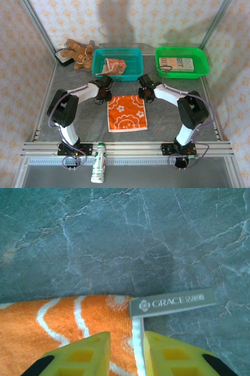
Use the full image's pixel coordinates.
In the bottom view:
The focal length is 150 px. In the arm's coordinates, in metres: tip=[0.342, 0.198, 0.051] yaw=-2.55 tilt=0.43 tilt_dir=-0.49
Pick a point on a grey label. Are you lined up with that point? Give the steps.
Grey label: at (174, 302)
Where the gripper would land: (132, 327)
Gap right in the picture ≈ 0.029 m
Gap up in the picture ≈ 0.017 m
Picture right, in the arm's axes = (cos(yaw), sin(yaw)) = (cos(-2.55), sin(-2.55)) = (-0.830, -0.558)
Picture up, in the arm's axes = (-sin(yaw), cos(yaw)) = (0.558, -0.830)
Move = gap right · picture right + gap up · picture up = 0.029 · (-0.830, -0.558) + 0.017 · (0.558, -0.830) = (-0.015, -0.030) m
New position = tip + move = (0.342, 0.198) + (-0.015, -0.030) = (0.327, 0.168) m
Length of the move = √((-0.015)² + (-0.030)²) = 0.034 m
Lined up (within 0.02 m)? 0.034 ≥ 0.02, so no
